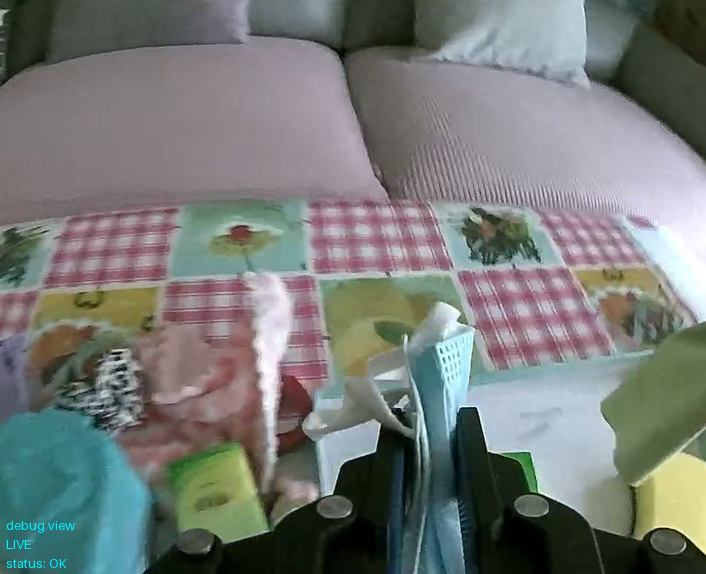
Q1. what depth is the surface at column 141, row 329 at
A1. Estimated at 312 mm.

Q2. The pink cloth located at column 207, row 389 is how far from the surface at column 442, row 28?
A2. Close to 760 mm.

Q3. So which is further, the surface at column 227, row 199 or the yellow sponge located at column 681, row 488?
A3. The surface at column 227, row 199 is the more distant one.

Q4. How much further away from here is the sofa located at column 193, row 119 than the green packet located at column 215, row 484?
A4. Roughly 307 mm farther from the camera.

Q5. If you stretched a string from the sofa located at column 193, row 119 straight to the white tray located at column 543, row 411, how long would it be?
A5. Looks like 513 mm.

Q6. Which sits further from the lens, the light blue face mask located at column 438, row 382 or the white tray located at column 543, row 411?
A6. The white tray is the farther one.

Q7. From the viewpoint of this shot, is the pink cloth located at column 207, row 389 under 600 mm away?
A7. Yes.

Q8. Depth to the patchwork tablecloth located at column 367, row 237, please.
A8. Maybe 401 mm.

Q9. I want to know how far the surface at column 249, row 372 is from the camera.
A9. 241 mm from the camera.

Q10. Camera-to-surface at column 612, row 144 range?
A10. Roughly 636 mm from the viewpoint.

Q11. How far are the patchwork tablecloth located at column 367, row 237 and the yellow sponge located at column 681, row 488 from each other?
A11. approx 329 mm

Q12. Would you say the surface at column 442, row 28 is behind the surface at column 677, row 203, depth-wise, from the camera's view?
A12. Yes.

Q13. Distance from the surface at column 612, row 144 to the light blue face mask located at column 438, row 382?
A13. That's roughly 720 mm.

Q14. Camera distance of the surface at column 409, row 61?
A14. I'd say 753 mm.

